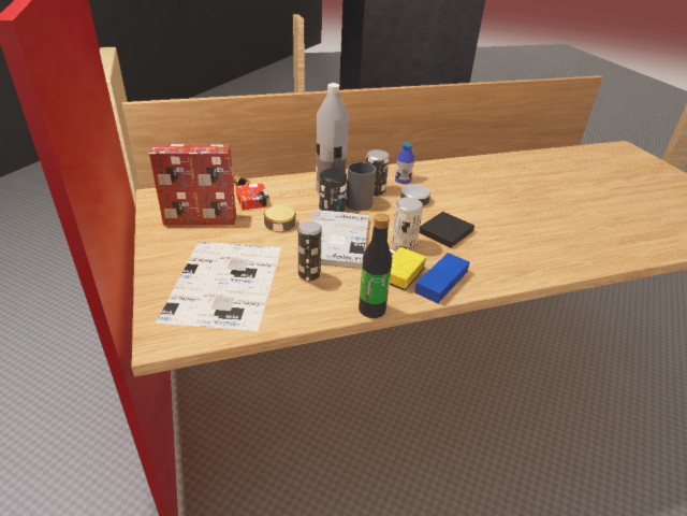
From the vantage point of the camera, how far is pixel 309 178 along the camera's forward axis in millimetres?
1564

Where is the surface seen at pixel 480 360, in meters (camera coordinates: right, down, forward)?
(0.530, 0.397, 1.946)

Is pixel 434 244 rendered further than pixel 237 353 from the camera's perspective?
Yes

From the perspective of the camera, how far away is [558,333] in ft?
6.848

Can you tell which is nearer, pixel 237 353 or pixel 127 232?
pixel 237 353

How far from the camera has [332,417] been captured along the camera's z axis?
170.4 centimetres

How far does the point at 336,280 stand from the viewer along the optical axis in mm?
1162

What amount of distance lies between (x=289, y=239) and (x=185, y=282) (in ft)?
0.944

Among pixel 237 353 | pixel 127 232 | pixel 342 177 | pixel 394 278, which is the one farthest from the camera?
pixel 342 177

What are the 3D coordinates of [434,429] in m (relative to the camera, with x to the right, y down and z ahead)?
(0.304, 0.574, 1.684)

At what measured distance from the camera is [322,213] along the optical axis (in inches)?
53.75

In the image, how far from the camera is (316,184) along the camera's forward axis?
149.2 centimetres

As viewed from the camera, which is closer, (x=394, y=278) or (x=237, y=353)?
(x=237, y=353)

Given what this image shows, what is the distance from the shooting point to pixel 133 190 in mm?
2150

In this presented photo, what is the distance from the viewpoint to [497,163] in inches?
67.54

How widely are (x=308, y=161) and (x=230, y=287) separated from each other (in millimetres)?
833

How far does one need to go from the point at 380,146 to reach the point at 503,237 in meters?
0.716

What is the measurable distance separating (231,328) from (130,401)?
0.757 feet

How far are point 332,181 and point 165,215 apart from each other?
0.441 metres

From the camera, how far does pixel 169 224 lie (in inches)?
51.81

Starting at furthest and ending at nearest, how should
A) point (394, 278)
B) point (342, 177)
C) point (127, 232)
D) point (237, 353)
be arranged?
point (342, 177)
point (127, 232)
point (394, 278)
point (237, 353)

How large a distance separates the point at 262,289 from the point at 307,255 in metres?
0.128

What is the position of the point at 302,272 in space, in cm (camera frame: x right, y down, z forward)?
(-9.4, 3.3, 114.1)
